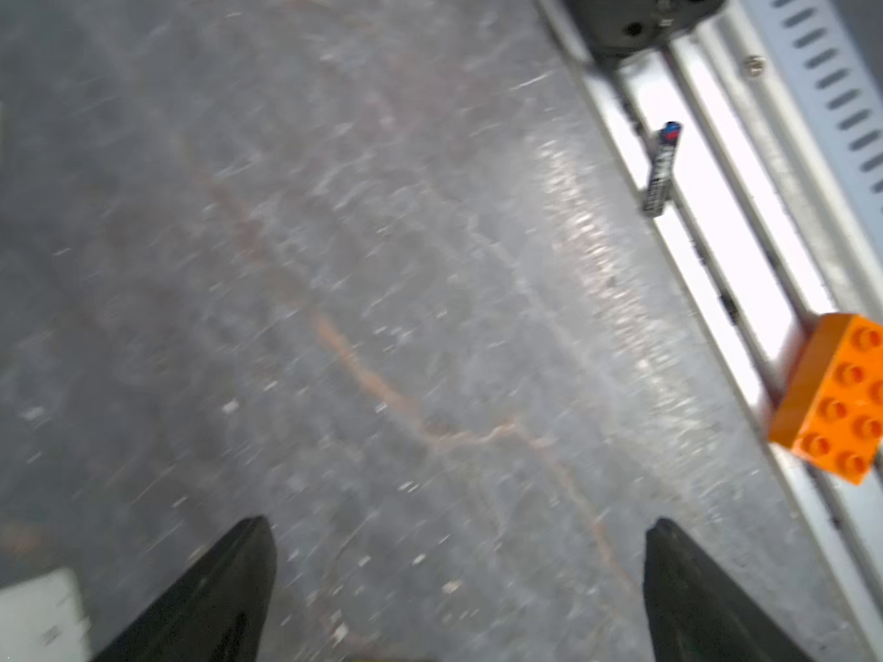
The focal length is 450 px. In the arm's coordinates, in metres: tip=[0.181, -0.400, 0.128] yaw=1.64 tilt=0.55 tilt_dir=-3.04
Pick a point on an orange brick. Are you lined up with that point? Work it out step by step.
Orange brick: pixel (845, 397)
Going straight down, the gripper lands at: (455, 429)
Error right in the picture ≈ 0.168 m
Error up in the picture ≈ 0.015 m
Picture right, in the arm's axes = (cos(yaw), sin(yaw)) = (cos(1.64), sin(1.64)) = (-0.069, 0.998)
Picture up, in the arm's axes = (-sin(yaw), cos(yaw)) = (-0.998, -0.069)
Move = error right × picture right + error up × picture up = 0.168 × (-0.069, 0.998) + 0.015 × (-0.998, -0.069) = (-0.027, 0.167) m
New position = tip + move = (0.181, -0.400) + (-0.027, 0.167) = (0.154, -0.233) m
Length of the move = √((-0.027)² + 0.167²) = 0.169 m
Lined up (within 0.02 m)? 0.169 ≥ 0.02, so no
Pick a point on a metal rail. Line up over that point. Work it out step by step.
Metal rail: pixel (727, 265)
Going straight down, the gripper lands at: (455, 429)
Error right in the picture ≈ 0.132 m
Error up in the picture ≈ 0.072 m
Picture right, in the arm's axes = (cos(yaw), sin(yaw)) = (cos(1.64), sin(1.64)) = (-0.069, 0.998)
Picture up, in the arm's axes = (-sin(yaw), cos(yaw)) = (-0.998, -0.069)
Move = error right × picture right + error up × picture up = 0.132 × (-0.069, 0.998) + 0.072 × (-0.998, -0.069) = (-0.081, 0.127) m
New position = tip + move = (0.181, -0.400) + (-0.081, 0.127) = (0.100, -0.273) m
Length of the move = √((-0.081)² + 0.127²) = 0.151 m
Already lined up (within 0.02 m)? 0.151 ≥ 0.02, so no
